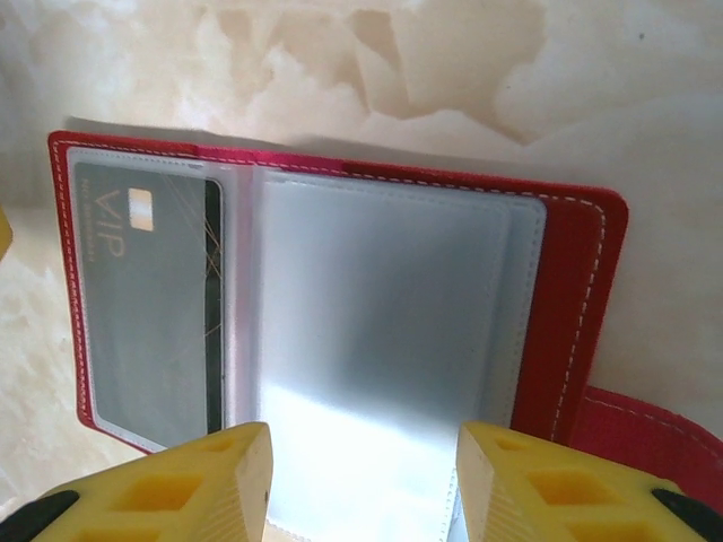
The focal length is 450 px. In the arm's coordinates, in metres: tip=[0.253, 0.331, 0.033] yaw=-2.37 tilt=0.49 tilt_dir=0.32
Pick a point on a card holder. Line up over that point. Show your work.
Card holder: at (572, 306)
Spot straight below the gripper: (393, 405)
Error right in the picture: about 0.036 m
Error up in the picture: about 0.029 m
Picture right, in the arm's axes = (cos(yaw), sin(yaw)) = (cos(-2.37), sin(-2.37)) = (-0.717, -0.697)
Picture up, in the arm's axes = (-sin(yaw), cos(yaw)) = (0.697, -0.717)
Move = error right * picture right + error up * picture up = 0.036 * (-0.717, -0.697) + 0.029 * (0.697, -0.717) = (-0.006, -0.046) m
Goal = tip + move = (0.253, 0.331) + (-0.006, -0.046) = (0.247, 0.285) m
Distance to move = sqrt((-0.006)^2 + (-0.046)^2) = 0.046 m
Lined up before the move (within 0.02 m)? 0.046 >= 0.02, so no
